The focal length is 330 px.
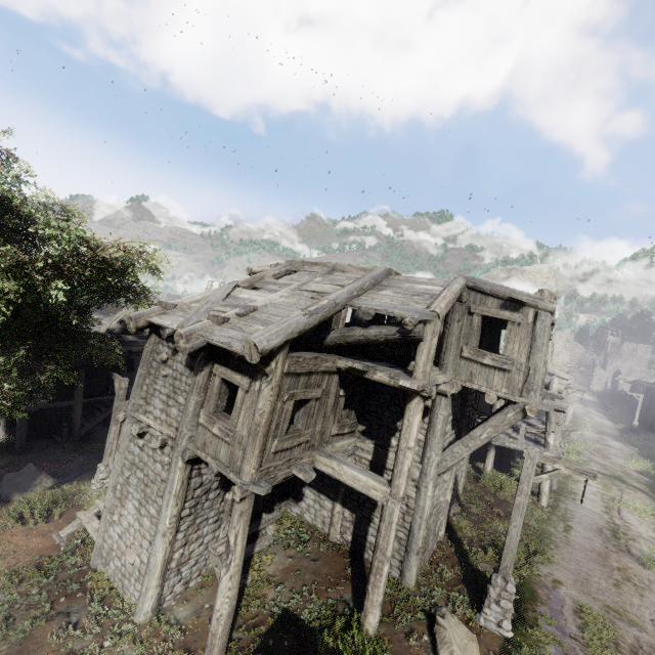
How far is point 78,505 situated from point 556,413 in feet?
68.6

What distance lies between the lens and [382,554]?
7805 mm

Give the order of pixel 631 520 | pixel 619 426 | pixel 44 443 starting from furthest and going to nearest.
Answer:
pixel 619 426
pixel 44 443
pixel 631 520

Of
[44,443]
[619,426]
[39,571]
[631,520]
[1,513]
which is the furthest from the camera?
[619,426]

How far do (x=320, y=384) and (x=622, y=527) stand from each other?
15751mm

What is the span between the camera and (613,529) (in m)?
13.8

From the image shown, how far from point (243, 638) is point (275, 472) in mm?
4080

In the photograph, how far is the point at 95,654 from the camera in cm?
743

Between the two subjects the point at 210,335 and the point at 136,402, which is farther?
the point at 136,402

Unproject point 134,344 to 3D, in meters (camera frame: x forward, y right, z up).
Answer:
(22.84, -13.46, -1.18)

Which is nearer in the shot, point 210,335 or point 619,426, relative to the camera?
point 210,335

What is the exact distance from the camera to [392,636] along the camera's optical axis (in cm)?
812

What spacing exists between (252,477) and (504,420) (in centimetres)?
663

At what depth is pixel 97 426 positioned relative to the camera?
68.3 feet

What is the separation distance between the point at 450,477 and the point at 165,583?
9186 mm

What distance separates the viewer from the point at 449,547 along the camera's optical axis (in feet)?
37.3

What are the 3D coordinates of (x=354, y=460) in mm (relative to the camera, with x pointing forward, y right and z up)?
(10961, 908, -4436)

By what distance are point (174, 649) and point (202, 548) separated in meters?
2.05

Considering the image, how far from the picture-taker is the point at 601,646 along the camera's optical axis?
8.27 metres

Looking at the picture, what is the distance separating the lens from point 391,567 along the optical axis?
391 inches

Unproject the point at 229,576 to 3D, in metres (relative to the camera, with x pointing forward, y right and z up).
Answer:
(7.09, -2.11, -5.39)

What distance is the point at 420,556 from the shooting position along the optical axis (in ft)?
31.4
